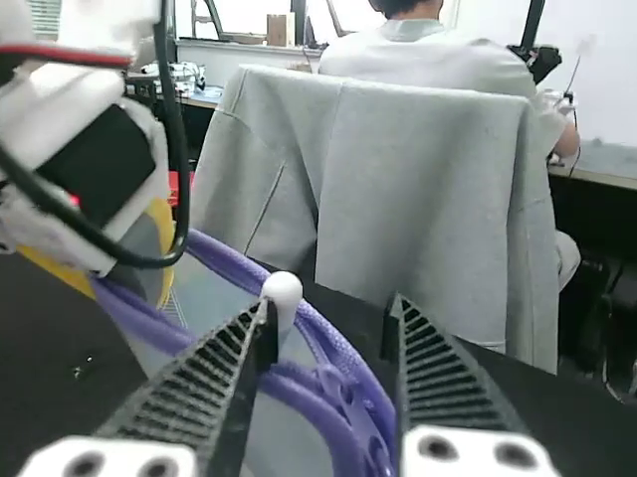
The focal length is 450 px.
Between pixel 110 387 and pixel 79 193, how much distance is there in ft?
1.011

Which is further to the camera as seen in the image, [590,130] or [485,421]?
[590,130]

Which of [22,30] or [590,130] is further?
[590,130]

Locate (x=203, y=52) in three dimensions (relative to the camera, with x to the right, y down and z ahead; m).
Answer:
(-0.673, -1.126, 2.805)

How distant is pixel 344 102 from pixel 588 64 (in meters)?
1.523

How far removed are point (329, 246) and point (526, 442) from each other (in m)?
0.556

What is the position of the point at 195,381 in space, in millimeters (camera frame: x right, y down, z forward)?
(-25, 31, 95)

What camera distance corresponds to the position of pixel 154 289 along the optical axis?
15.8 cm

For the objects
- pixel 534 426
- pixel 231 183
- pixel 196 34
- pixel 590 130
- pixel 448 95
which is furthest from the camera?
pixel 196 34

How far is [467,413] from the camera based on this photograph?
86 mm

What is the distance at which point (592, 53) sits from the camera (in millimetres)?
1644

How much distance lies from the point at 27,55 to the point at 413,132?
1.538ft

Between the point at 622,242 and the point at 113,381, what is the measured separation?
1.315m

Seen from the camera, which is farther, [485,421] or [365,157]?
[365,157]

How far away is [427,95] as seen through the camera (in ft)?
1.708

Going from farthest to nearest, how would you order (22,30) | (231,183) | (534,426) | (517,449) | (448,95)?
(231,183) → (448,95) → (534,426) → (22,30) → (517,449)

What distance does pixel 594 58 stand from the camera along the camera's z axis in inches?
64.74

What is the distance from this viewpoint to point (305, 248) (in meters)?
0.691

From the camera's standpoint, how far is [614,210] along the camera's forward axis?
119.9 cm

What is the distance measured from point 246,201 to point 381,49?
30.6 centimetres

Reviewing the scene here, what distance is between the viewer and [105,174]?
0.125 metres

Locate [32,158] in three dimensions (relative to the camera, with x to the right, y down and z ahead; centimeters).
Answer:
(-7.0, -1.9, 11.3)

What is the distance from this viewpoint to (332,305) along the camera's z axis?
1.610 ft
